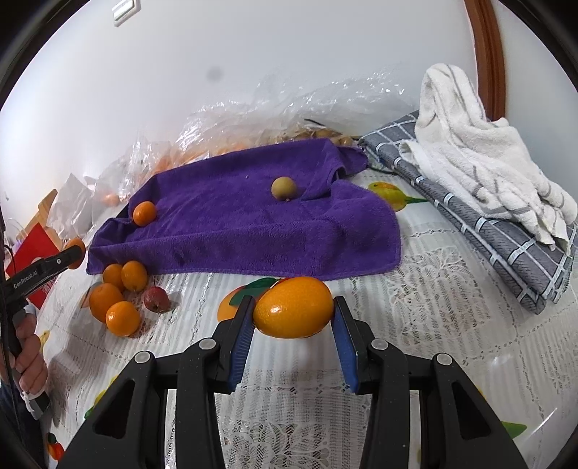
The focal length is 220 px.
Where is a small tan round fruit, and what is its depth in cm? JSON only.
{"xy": [284, 188], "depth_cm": 23.7}
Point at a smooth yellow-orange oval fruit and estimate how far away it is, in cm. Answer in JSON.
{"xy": [296, 308], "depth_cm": 10.0}
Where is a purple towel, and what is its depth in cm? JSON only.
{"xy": [219, 217], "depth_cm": 25.0}
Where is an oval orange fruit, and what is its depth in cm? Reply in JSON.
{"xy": [123, 318], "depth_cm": 14.1}
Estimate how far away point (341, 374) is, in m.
0.114
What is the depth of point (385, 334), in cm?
12.6
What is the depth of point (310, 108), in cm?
28.4
